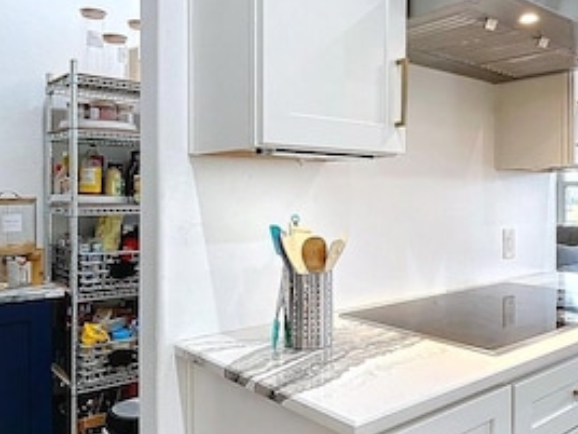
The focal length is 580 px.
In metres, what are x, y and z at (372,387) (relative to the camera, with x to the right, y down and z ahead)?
(0.16, 0.32, 1.10)

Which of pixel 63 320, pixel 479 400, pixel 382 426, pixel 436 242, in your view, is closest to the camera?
pixel 382 426

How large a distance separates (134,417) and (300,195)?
0.76 meters

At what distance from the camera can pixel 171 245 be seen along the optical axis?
1458 millimetres

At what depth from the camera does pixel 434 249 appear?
207cm

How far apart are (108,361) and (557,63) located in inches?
85.2

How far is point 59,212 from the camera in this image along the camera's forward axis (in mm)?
2708

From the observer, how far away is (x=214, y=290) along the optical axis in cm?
153

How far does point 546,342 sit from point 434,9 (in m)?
0.88

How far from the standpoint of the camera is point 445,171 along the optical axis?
2.09 metres

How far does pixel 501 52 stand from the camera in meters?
1.85

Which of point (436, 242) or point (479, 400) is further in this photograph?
point (436, 242)

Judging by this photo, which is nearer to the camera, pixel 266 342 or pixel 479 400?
pixel 479 400

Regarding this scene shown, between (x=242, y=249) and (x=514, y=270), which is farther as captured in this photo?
(x=514, y=270)

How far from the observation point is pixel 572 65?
2.02 meters

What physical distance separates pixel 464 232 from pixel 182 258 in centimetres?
118

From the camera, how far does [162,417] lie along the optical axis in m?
1.47

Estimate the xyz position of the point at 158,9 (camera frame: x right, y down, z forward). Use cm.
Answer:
(-31, -51, 142)

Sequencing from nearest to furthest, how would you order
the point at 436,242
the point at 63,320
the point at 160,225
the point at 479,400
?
1. the point at 479,400
2. the point at 160,225
3. the point at 436,242
4. the point at 63,320

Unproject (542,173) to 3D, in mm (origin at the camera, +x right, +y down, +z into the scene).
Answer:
(1145, -198, 2496)

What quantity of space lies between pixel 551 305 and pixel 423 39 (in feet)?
3.01

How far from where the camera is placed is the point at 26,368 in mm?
2317

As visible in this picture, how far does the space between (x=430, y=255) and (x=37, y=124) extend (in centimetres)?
191
